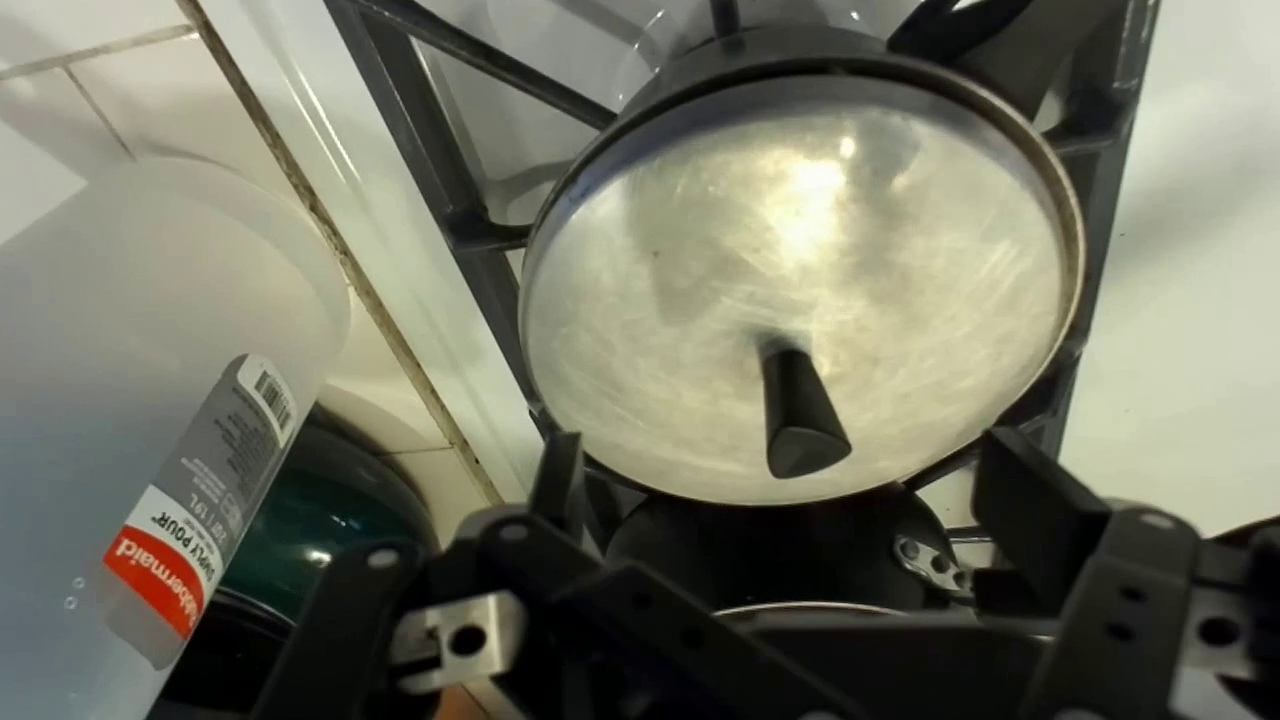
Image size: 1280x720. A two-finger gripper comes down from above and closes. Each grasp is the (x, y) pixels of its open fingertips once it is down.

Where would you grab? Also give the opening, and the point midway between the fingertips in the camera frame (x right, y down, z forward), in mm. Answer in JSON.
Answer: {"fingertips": [[724, 395], [882, 381]], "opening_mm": 43, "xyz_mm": [44, 6, 204]}

